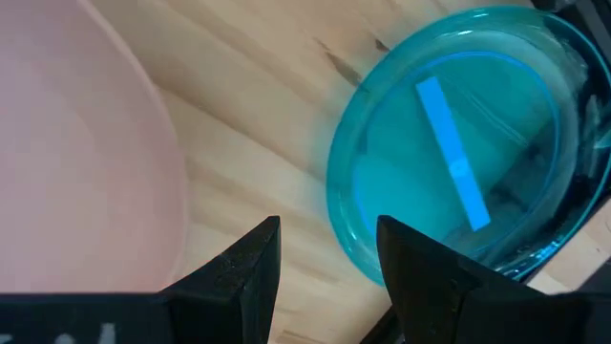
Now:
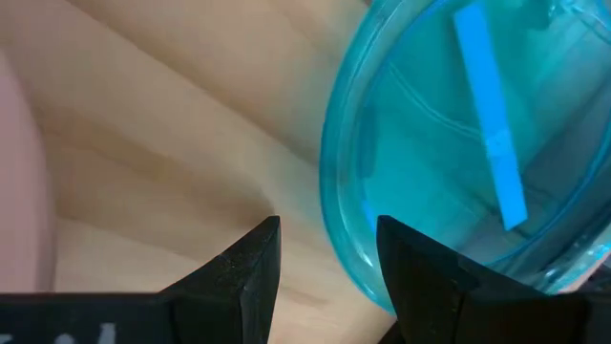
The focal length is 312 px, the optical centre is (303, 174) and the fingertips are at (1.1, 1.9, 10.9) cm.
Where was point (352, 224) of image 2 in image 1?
[351, 221]
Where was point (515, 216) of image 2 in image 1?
[479, 220]
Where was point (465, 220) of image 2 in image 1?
[440, 220]
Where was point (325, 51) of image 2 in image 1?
[328, 113]
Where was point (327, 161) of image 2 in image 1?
[332, 177]
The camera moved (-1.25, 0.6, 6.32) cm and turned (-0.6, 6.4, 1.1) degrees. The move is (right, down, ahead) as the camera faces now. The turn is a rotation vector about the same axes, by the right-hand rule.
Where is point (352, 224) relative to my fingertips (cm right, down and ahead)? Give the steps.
Match in image 1: (351, 221)
Lens distortion: small
Without the rotation = (351, 221) rotated by (0.6, -6.4, -1.1) degrees = (317, 217)
Disparity in x = 317 - 352 = -35 px
Pixels from centre = 317 - 303 = 14 px
Depth = (focal length * move right - pixels from centre * move ahead) / disparity = (312 * (-1.25) - 14 * 6.32) / (-35) = (-390 - 88.48) / (-35) = -478.48 / (-35) = 13.7 cm
Right of the camera = (x - centre x) * depth / focal length = (352 - 303) * 13.7 / 312 = 2.2 cm
Down from the camera = (y - centre y) * depth / focal length = (224 - 174) * 13.7 / 312 = 2.2 cm
From the fingertips = (right, down, depth) - fingertips = (2.2, 2.2, 13.7) - (1.1, 1.9, 10.9) = (1.1, 0.3, 2.8) cm
Between the fingers? no
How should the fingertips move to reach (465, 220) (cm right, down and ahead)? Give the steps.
Match in image 1: (440, 220)
Lens distortion: small
Without the rotation = (440, 220) rotated by (0.6, -6.4, -1.1) degrees = (401, 213)
Disparity in x = 401 - 465 = -64 px
Pixels from centre = 401 - 303 = 98 px
Depth = (focal length * move right - pixels from centre * move ahead) / disparity = (312 * (-1.25) - 98 * 6.32) / (-64) = (-390 - 619.36) / (-64) = -1009.36 / (-64) = 15.8 cm
Right of the camera = (x - centre x) * depth / focal length = (465 - 303) * 15.8 / 312 = 8.2 cm
Down from the camera = (y - centre y) * depth / focal length = (220 - 174) * 15.8 / 312 = 2.3 cm
From the fingertips = (right, down, depth) - fingertips = (8.2, 2.3, 15.8) - (1.1, 1.9, 10.9) = (7.1, 0.4, 4.9) cm
Between the fingers? no
